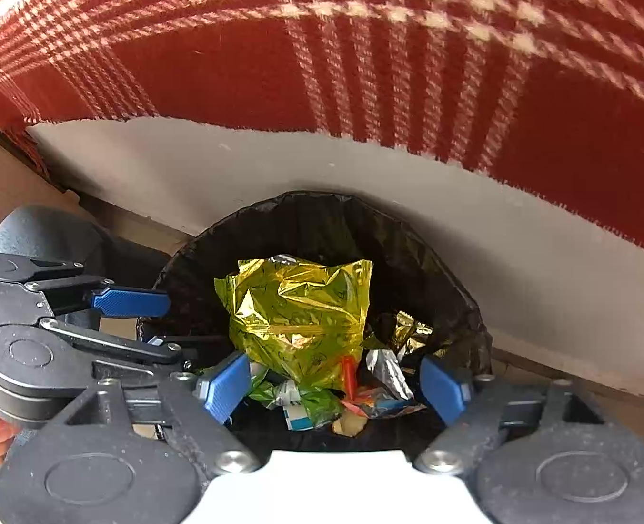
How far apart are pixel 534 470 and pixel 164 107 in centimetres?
24.6

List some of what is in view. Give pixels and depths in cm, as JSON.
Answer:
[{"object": "crumpled yellow foil wrapper", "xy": [295, 317], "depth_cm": 33.9}, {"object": "pale grey ledge", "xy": [557, 255], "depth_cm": 23.6}, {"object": "black liner", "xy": [418, 265], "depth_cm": 28.6}, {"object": "silver wrapper", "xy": [387, 370], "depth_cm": 34.2}]

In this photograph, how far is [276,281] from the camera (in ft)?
1.110

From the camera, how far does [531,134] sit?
4.16 inches

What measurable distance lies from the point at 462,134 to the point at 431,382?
3.77 inches

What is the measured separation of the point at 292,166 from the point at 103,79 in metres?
0.178

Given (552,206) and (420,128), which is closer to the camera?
(420,128)

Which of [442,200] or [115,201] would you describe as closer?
[442,200]

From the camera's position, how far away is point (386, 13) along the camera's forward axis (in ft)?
0.296

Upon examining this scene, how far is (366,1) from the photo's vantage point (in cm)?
8.8

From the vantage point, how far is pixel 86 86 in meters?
0.195

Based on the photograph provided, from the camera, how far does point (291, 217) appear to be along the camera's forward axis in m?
0.328

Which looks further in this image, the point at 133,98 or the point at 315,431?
the point at 315,431

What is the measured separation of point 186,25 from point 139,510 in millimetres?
166

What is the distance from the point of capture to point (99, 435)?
5.5 cm

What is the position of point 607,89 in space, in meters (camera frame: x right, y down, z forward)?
(0.082, -0.052, 0.069)

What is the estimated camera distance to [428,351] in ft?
1.115

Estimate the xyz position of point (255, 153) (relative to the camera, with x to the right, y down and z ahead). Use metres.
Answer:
(-0.061, -0.100, 0.313)
